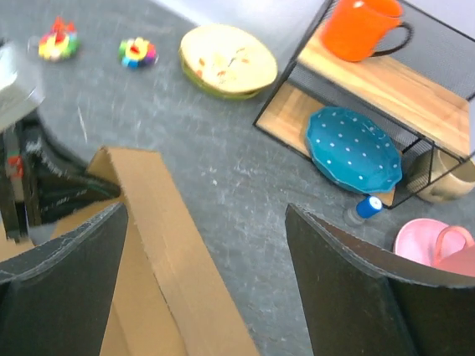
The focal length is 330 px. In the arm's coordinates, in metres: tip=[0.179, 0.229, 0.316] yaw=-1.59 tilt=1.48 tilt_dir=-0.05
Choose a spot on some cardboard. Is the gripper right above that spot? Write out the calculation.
Cardboard: pixel (174, 315)
Where the gripper would land: (171, 278)
Gap right in the picture ≈ 0.003 m
Gap up in the picture ≈ -0.025 m
Picture right, in the arm's axes = (cos(yaw), sin(yaw)) = (cos(-1.59), sin(-1.59)) = (-0.019, -1.000)
Picture up, in the arm's axes = (-sin(yaw), cos(yaw)) = (1.000, -0.019)
Move = gap right * picture right + gap up * picture up = 0.003 * (-0.019, -1.000) + (-0.025) * (1.000, -0.019) = (-0.025, -0.003) m
Target = tip + move = (0.179, 0.229) + (-0.025, -0.003) = (0.154, 0.226) m
Length of the move = sqrt((-0.025)^2 + (-0.003)^2) = 0.025 m
Lined up (within 0.02 m)? 0.025 >= 0.02, so no
